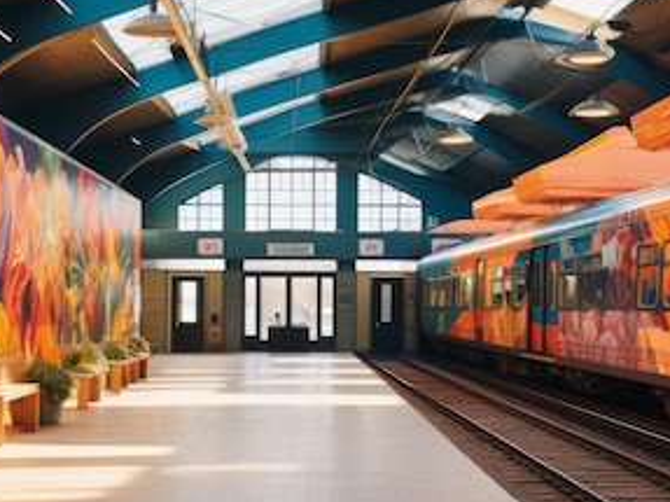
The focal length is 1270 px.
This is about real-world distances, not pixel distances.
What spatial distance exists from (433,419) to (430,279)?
1767 cm

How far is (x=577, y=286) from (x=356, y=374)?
900cm

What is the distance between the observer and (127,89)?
22.1m

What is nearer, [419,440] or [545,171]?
[419,440]

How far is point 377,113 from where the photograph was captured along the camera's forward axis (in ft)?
112

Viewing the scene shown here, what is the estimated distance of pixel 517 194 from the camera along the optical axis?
20.7 meters

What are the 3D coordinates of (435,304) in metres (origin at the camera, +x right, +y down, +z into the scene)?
(2.60, 1.39, 33.03)

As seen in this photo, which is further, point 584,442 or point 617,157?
point 617,157

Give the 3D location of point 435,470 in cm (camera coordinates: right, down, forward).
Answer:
(84, 184, 1073)

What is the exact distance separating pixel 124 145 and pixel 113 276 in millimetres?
5587

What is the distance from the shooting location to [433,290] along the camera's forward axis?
33.6m

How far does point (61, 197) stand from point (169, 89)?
4285mm

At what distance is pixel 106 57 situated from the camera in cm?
2013

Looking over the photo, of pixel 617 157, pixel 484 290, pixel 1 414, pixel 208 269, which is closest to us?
pixel 1 414

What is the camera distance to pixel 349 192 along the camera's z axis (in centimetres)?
3920

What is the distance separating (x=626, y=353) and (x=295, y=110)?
62.0 ft

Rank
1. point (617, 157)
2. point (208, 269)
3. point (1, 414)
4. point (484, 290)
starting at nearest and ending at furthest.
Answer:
point (1, 414) → point (617, 157) → point (484, 290) → point (208, 269)

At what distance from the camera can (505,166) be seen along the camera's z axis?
3658 centimetres

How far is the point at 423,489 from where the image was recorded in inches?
379

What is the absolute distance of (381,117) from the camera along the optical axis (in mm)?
34516

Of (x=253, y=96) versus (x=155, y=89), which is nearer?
(x=155, y=89)

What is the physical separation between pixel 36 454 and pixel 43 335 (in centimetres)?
576

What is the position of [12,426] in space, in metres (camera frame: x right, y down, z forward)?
(-3.56, 1.93, 14.06)
